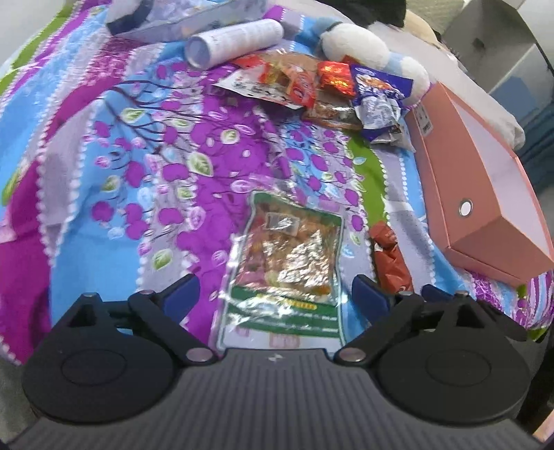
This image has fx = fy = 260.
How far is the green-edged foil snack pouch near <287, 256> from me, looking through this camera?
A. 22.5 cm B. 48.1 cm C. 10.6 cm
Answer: A. 22.5 cm
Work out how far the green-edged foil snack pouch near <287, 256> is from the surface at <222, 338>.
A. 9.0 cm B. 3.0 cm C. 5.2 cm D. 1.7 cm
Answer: A. 9.0 cm
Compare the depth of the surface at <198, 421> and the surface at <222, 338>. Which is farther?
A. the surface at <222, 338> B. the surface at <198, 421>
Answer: A. the surface at <222, 338>
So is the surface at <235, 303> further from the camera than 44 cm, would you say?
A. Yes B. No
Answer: B. No
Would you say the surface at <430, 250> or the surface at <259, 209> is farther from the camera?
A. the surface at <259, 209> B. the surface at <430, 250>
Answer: B. the surface at <430, 250>
